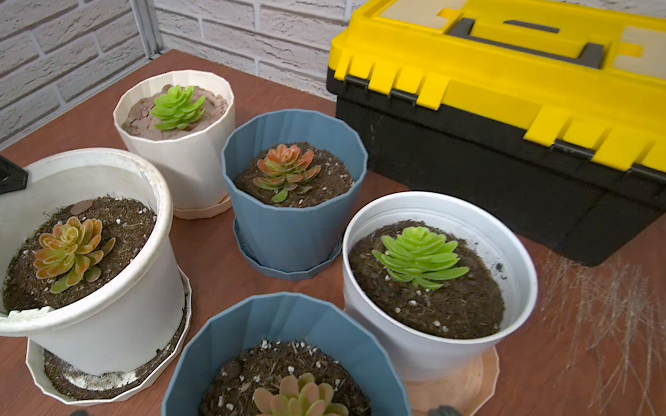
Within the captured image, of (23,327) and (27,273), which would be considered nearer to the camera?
(23,327)

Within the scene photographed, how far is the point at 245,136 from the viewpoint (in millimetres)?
353

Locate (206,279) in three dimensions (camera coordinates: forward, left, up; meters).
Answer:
(0.364, 0.145, -0.076)

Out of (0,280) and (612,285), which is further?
(612,285)

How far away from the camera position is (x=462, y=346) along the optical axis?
224 mm

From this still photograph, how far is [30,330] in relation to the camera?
0.18 m

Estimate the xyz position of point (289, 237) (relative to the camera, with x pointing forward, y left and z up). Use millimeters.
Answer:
(310, 43, -25)

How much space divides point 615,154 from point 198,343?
0.36 metres

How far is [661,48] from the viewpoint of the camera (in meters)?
0.36

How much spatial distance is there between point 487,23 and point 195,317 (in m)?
0.42

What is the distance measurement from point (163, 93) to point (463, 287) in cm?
39.5

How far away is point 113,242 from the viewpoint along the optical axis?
27.2cm

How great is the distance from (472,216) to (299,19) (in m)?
0.47

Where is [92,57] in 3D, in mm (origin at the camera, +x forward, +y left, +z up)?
(679, 526, 310)

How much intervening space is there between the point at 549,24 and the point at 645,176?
17.0 centimetres

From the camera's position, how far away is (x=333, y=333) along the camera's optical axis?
0.779 feet

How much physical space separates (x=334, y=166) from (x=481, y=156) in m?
0.16

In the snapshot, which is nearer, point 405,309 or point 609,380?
point 405,309

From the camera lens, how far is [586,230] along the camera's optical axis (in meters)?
0.40

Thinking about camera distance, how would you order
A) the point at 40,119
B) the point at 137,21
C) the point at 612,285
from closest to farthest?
1. the point at 612,285
2. the point at 40,119
3. the point at 137,21

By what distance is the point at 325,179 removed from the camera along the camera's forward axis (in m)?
0.36

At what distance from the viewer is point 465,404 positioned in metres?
0.31

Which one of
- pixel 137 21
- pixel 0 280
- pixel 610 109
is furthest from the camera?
pixel 137 21
